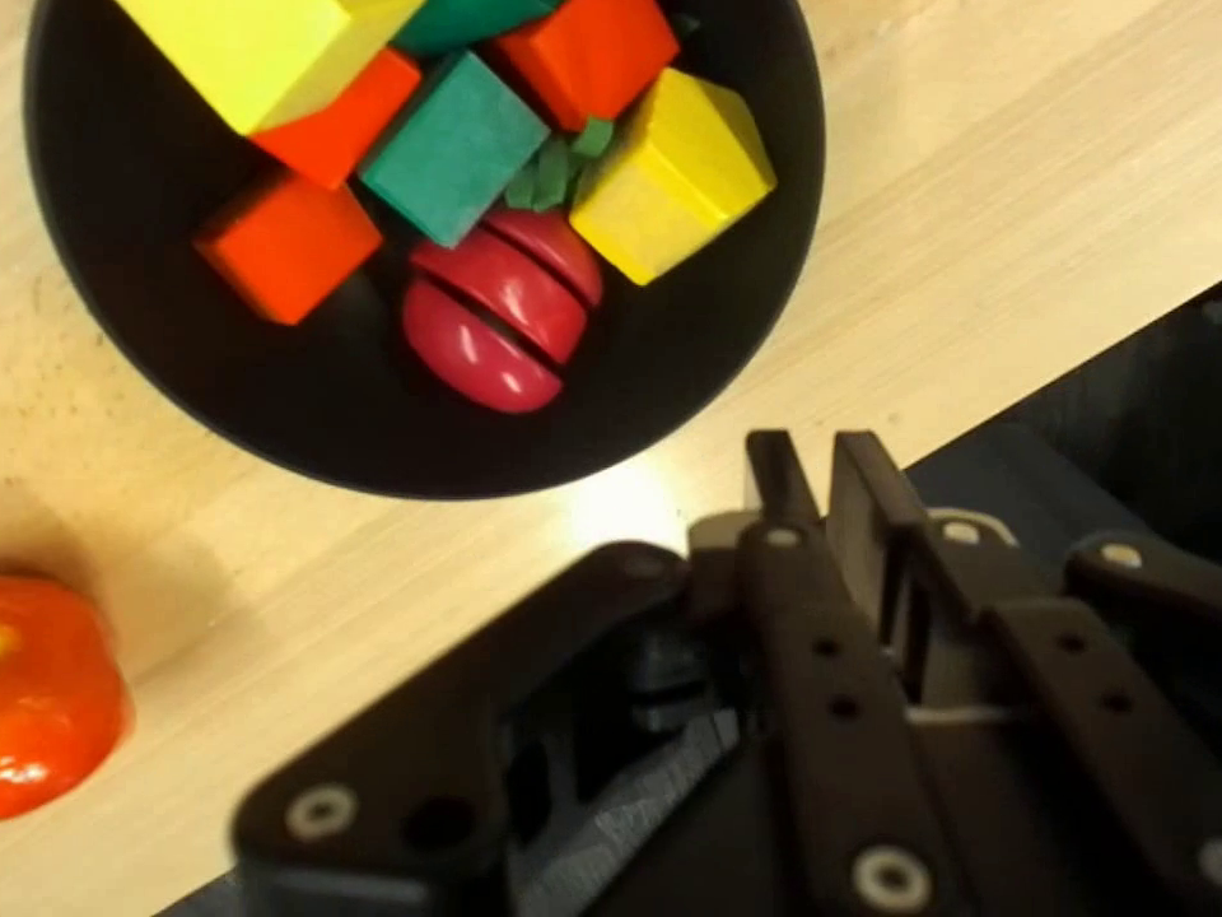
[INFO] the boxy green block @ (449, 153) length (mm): 38
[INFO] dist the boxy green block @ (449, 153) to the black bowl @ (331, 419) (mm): 73
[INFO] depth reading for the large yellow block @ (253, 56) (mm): 165
